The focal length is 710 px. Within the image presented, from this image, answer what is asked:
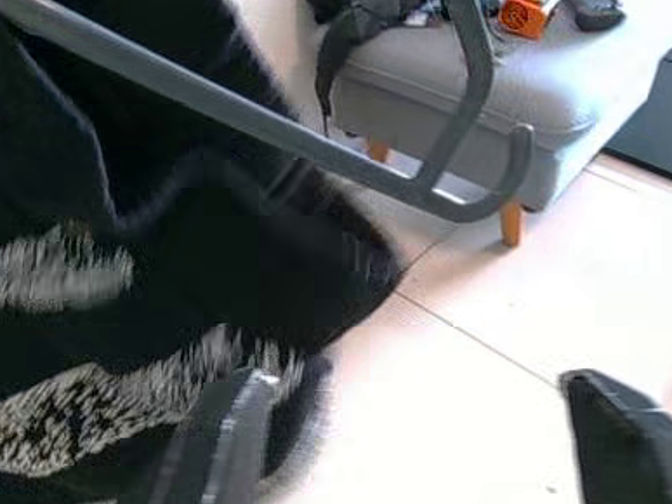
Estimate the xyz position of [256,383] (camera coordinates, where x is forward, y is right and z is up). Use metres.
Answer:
(0.097, -0.011, -0.018)

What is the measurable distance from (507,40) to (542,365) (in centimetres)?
52.0

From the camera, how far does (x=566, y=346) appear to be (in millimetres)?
1133

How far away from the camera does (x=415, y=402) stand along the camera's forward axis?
105.9cm

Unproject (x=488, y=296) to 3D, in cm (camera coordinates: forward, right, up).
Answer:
(121.9, 26.5, -7.7)

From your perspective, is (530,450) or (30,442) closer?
(30,442)

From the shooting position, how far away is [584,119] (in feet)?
3.409

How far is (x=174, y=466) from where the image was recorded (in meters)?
0.079

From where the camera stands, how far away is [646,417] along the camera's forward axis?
0.087 meters

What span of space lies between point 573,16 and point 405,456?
77.0 cm

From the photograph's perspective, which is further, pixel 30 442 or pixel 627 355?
pixel 627 355

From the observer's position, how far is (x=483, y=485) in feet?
3.132

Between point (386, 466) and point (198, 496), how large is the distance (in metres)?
0.951

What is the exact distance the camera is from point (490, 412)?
3.420 ft

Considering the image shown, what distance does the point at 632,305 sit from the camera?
3.914ft

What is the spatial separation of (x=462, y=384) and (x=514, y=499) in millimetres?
201

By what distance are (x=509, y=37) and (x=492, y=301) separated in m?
0.433

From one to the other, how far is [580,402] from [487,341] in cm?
107.3

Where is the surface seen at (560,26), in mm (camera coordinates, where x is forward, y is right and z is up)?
(1167, 368, 369)

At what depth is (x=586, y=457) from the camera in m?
0.097
